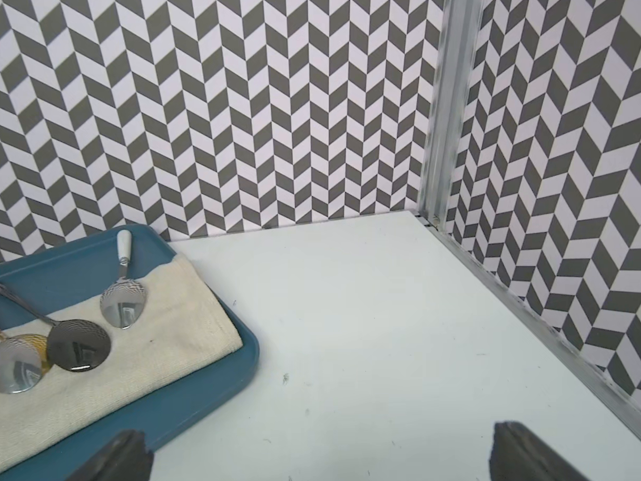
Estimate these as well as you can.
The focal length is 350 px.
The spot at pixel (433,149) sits 50.4 centimetres from the camera.
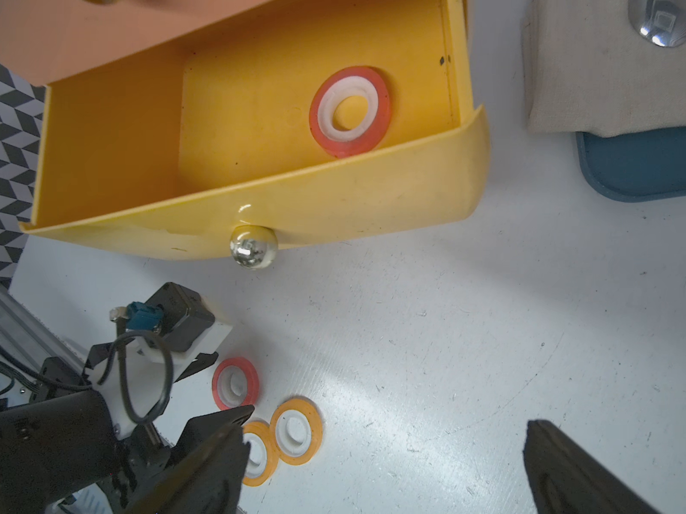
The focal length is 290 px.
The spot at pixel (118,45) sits 13.9 centimetres from the camera.
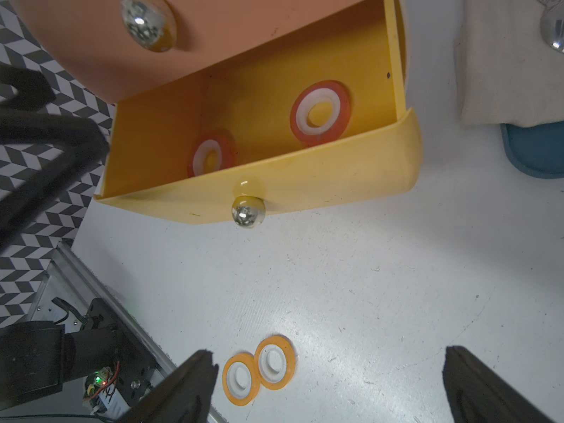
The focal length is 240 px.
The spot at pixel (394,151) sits 10.6 centimetres from the camera.
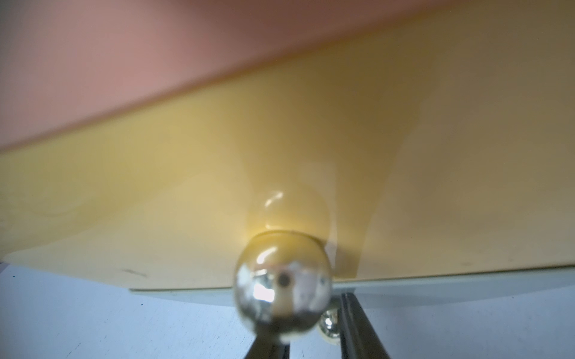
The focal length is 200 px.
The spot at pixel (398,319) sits 14.5 centimetres from the camera.
